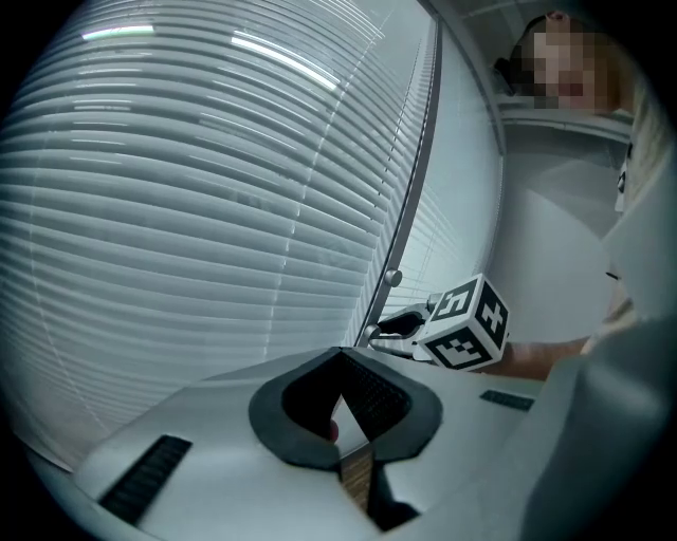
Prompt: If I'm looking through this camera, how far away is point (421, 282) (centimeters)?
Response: 46.3 centimeters.

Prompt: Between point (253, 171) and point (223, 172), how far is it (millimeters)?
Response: 36 millimeters.

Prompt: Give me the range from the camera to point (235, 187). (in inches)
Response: 6.3 inches.

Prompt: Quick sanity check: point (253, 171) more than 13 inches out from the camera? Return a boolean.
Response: False

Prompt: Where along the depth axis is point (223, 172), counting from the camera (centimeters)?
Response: 14.6 centimeters.

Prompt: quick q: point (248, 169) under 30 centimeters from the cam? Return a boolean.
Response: True

